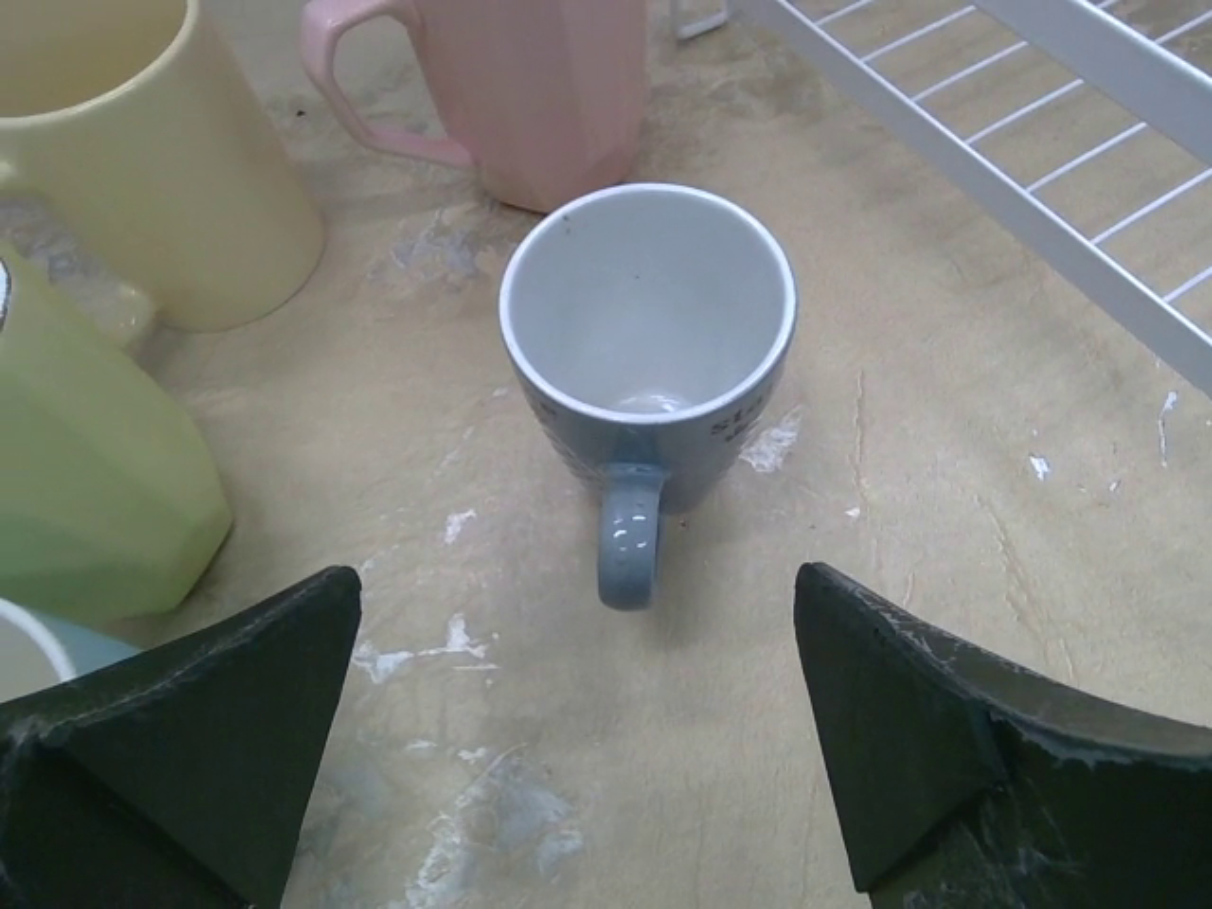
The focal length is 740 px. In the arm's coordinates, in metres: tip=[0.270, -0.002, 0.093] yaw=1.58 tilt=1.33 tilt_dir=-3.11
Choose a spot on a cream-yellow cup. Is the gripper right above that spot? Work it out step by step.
Cream-yellow cup: at (137, 127)
Where the gripper would land: (607, 674)
Gap right in the picture ≈ -0.131 m
Gap up in the picture ≈ 0.139 m
Picture right, in the arm's axes = (cos(yaw), sin(yaw)) = (cos(1.58), sin(1.58)) = (-0.009, 1.000)
Picture up, in the arm's axes = (-sin(yaw), cos(yaw)) = (-1.000, -0.009)
Move = gap right · picture right + gap up · picture up = -0.131 · (-0.009, 1.000) + 0.139 · (-1.000, -0.009) = (-0.138, -0.132) m
Target = tip + move = (0.270, -0.002) + (-0.138, -0.132) = (0.132, -0.134) m
Length of the move = √((-0.138)² + (-0.132)²) = 0.191 m
Lined up (within 0.02 m)? 0.191 ≥ 0.02, so no
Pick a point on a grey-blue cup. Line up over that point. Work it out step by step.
Grey-blue cup: at (650, 292)
Where the gripper would land: (607, 674)
Gap right in the picture ≈ 0.017 m
Gap up in the picture ≈ 0.094 m
Picture right, in the arm's axes = (cos(yaw), sin(yaw)) = (cos(1.58), sin(1.58)) = (-0.009, 1.000)
Picture up, in the arm's axes = (-sin(yaw), cos(yaw)) = (-1.000, -0.009)
Move = gap right · picture right + gap up · picture up = 0.017 · (-0.009, 1.000) + 0.094 · (-1.000, -0.009) = (-0.094, 0.016) m
Target = tip + move = (0.270, -0.002) + (-0.094, 0.016) = (0.176, 0.014) m
Length of the move = √((-0.094)² + 0.016²) = 0.095 m
Lined up before the move (within 0.02 m)? 0.095 ≥ 0.02, so no
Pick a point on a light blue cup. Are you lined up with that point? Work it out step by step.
Light blue cup: at (48, 652)
Where the gripper would land: (607, 674)
Gap right in the picture ≈ -0.088 m
Gap up in the picture ≈ -0.017 m (as if seen from straight overhead; perspective puts the point's pixel above the landing spot)
Picture right, in the arm's axes = (cos(yaw), sin(yaw)) = (cos(1.58), sin(1.58)) = (-0.009, 1.000)
Picture up, in the arm's axes = (-sin(yaw), cos(yaw)) = (-1.000, -0.009)
Move = gap right · picture right + gap up · picture up = -0.088 · (-0.009, 1.000) + (-0.017) · (-1.000, -0.009) = (0.018, -0.088) m
Target = tip + move = (0.270, -0.002) + (0.018, -0.088) = (0.288, -0.090) m
Length of the move = √(0.018² + (-0.088)²) = 0.090 m
Lined up (within 0.02 m)? 0.090 ≥ 0.02, so no
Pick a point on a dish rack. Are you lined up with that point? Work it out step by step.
Dish rack: at (1122, 61)
Where the gripper would land: (607, 674)
Gap right in the picture ≈ 0.130 m
Gap up in the picture ≈ 0.115 m
Picture right, in the arm's axes = (cos(yaw), sin(yaw)) = (cos(1.58), sin(1.58)) = (-0.009, 1.000)
Picture up, in the arm's axes = (-sin(yaw), cos(yaw)) = (-1.000, -0.009)
Move = gap right · picture right + gap up · picture up = 0.130 · (-0.009, 1.000) + 0.115 · (-1.000, -0.009) = (-0.116, 0.129) m
Target = tip + move = (0.270, -0.002) + (-0.116, 0.129) = (0.154, 0.127) m
Length of the move = √((-0.116)² + 0.129²) = 0.173 m
Lined up (within 0.02 m)? 0.173 ≥ 0.02, so no
